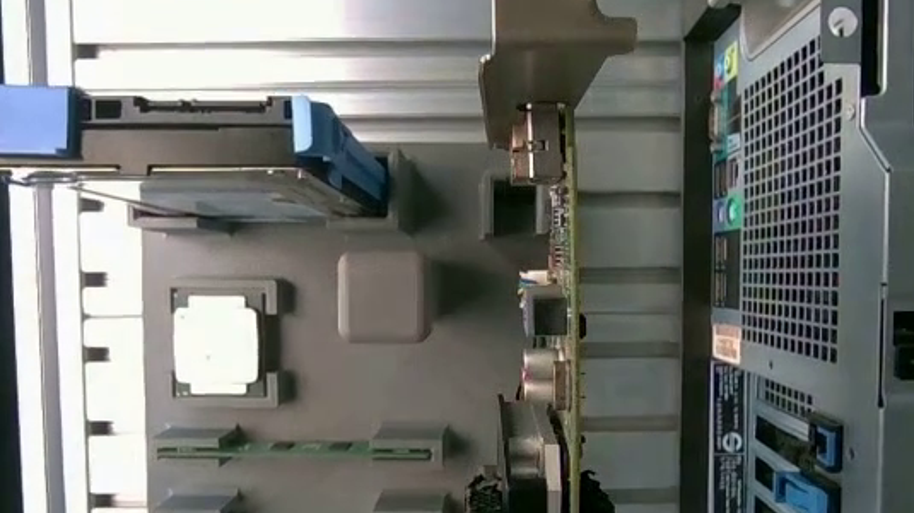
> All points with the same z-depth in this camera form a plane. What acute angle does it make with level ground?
7 degrees
